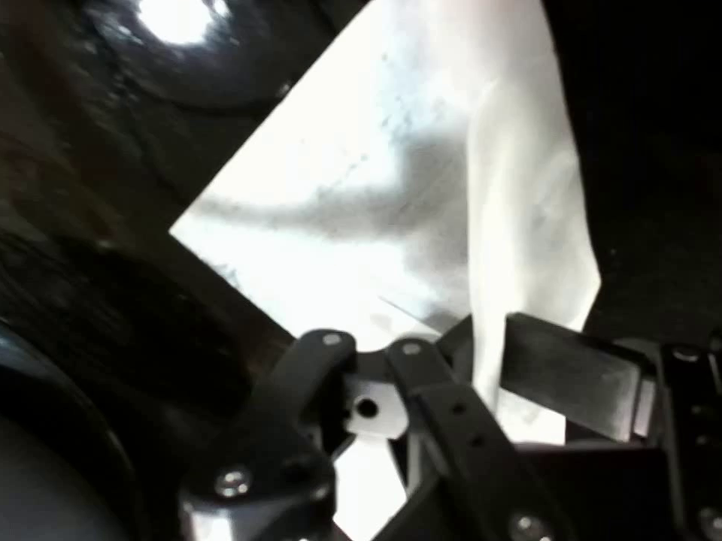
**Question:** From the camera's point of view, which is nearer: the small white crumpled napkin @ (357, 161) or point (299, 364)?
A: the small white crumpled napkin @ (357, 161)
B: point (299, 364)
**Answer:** B: point (299, 364)

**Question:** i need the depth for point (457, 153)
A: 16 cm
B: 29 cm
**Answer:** A: 16 cm

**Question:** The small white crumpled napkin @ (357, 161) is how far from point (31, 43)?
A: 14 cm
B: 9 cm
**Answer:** B: 9 cm

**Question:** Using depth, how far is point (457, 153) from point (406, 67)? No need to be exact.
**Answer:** 3 cm

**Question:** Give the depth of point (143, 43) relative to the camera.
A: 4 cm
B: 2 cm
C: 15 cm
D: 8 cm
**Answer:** C: 15 cm

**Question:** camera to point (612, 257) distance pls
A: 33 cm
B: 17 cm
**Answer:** B: 17 cm

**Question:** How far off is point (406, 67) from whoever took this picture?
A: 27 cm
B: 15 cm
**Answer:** B: 15 cm

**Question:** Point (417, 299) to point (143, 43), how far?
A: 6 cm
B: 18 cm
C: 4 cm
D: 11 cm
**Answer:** D: 11 cm

